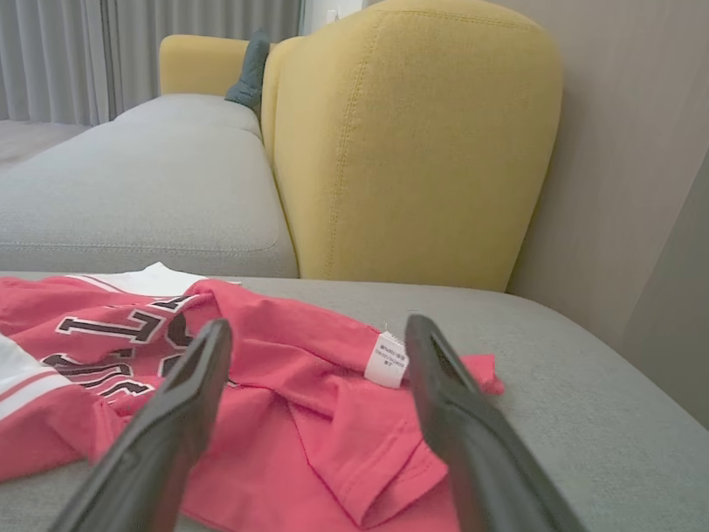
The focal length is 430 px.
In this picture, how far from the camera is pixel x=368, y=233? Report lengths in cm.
approx. 58.1 cm
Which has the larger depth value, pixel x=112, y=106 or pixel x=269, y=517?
pixel x=112, y=106
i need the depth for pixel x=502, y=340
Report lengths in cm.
approx. 40.5 cm
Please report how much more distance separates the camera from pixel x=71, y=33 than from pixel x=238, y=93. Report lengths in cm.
approx. 75.8 cm
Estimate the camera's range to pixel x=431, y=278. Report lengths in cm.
approx. 62.7 cm
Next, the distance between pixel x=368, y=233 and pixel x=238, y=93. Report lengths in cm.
approx. 197.0 cm
